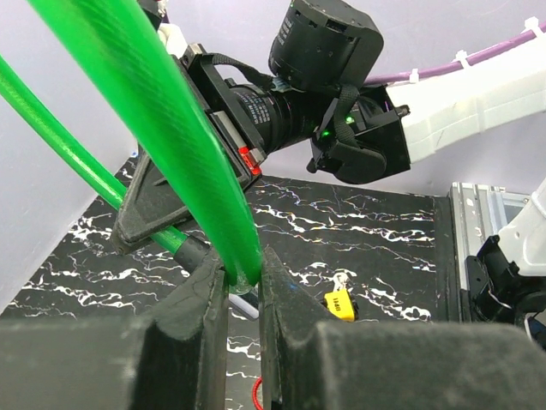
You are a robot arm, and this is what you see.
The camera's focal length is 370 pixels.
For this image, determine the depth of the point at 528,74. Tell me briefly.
Measured from the camera, the point at 528,74 is 0.290 meters away.
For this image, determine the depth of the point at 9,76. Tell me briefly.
Measured from the camera, the point at 9,76 is 0.178 meters away.
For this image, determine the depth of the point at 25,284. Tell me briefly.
Measured from the camera, the point at 25,284 is 0.644 meters away.
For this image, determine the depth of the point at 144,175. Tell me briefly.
Measured from the camera, the point at 144,175 is 0.206 meters away.
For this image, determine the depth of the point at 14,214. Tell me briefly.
Measured from the camera, the point at 14,214 is 0.615 meters away.
